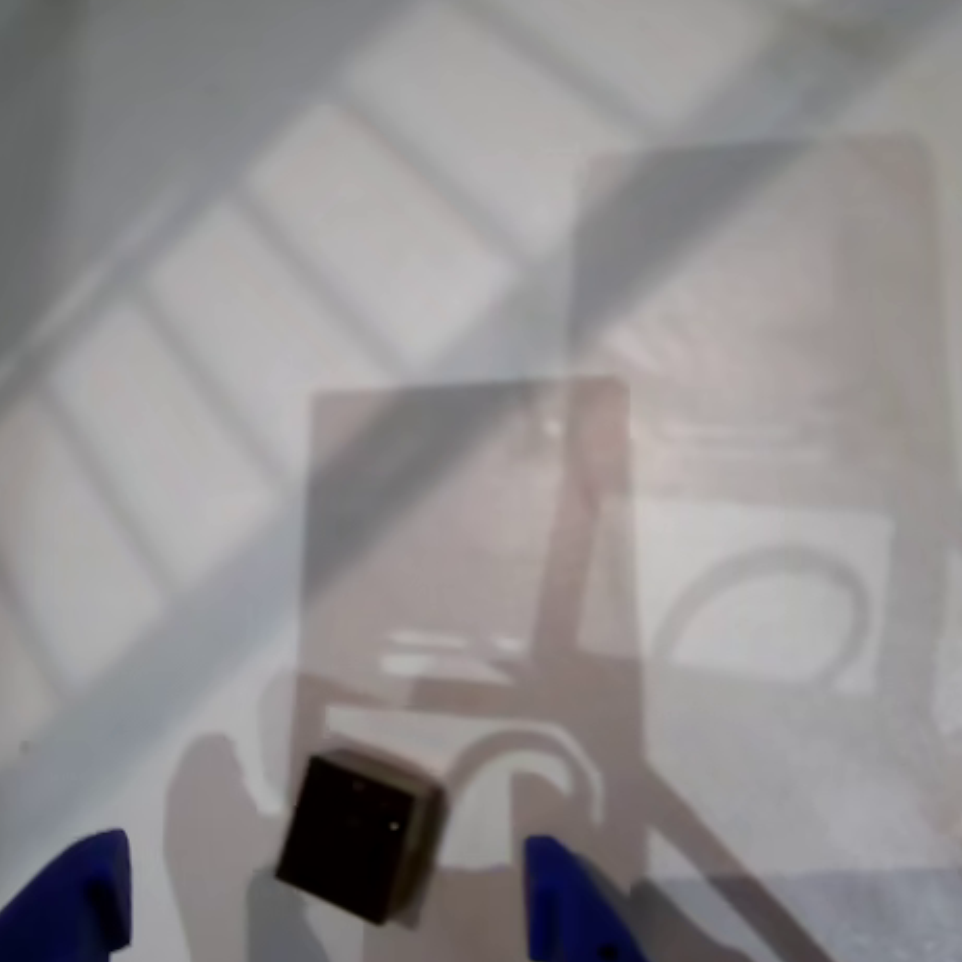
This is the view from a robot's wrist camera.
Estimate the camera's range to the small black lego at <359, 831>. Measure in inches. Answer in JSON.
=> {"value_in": 4}
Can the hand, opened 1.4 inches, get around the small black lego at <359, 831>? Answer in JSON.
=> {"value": true}
